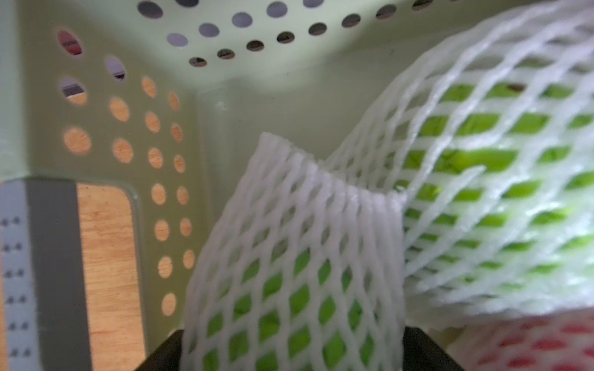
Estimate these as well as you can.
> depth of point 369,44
124 millimetres
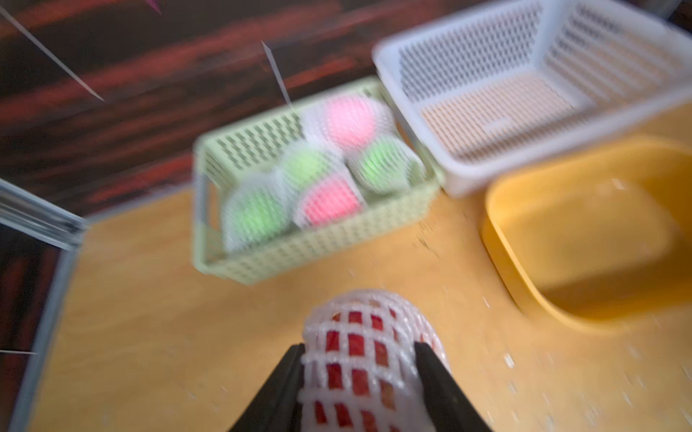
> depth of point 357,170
310 millimetres
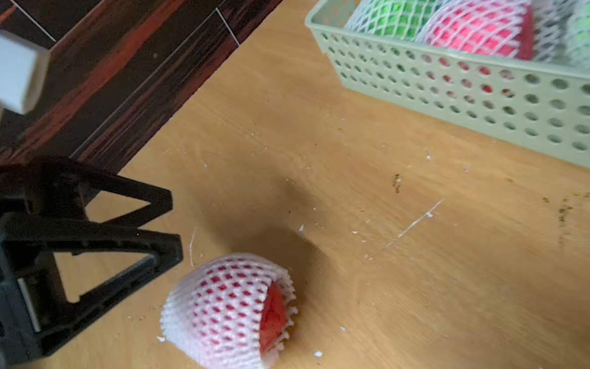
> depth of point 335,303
259 millimetres
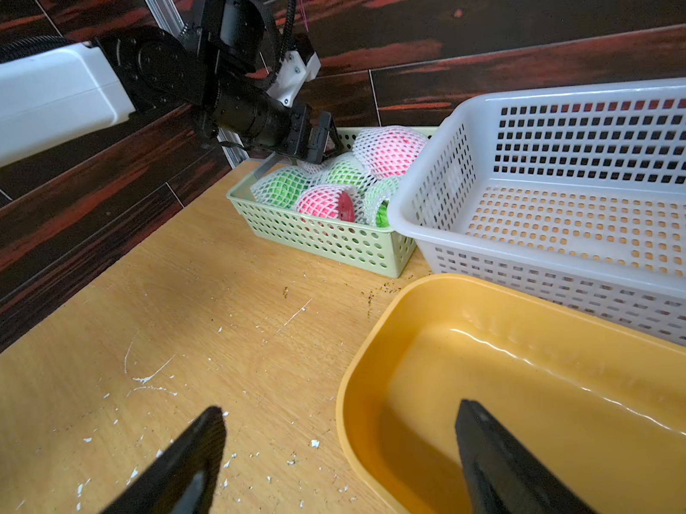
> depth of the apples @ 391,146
387 millimetres
